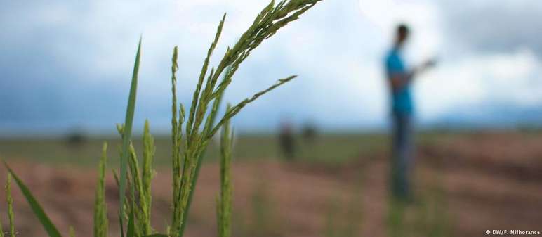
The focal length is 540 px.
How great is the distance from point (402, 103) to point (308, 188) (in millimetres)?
2029

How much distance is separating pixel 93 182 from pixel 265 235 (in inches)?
123

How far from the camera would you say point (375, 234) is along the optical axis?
187 inches

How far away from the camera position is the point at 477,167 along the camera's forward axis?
10.9m

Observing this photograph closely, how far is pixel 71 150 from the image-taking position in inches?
963

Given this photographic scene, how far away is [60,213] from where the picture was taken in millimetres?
3553

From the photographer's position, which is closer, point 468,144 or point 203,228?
point 203,228

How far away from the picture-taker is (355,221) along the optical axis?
3721mm

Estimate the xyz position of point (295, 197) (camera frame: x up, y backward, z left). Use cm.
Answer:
(-93, -630, -29)

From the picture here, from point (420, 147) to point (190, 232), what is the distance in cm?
943

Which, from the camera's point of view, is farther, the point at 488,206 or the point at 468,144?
the point at 468,144

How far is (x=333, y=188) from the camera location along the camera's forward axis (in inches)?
309

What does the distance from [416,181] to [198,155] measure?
7.82 meters

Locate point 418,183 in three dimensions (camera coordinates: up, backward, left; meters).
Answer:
(-0.96, -8.04, -2.20)

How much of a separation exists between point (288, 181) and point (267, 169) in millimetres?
1506

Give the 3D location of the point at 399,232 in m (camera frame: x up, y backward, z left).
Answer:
(-0.78, -3.72, -0.89)

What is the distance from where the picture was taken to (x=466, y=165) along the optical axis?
10.9m

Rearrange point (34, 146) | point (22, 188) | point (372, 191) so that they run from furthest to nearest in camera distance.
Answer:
point (34, 146) → point (372, 191) → point (22, 188)

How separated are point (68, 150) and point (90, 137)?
17924 millimetres

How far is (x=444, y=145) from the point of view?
39.4 feet

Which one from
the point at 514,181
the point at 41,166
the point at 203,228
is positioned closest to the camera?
the point at 203,228

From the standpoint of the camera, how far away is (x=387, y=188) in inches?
347
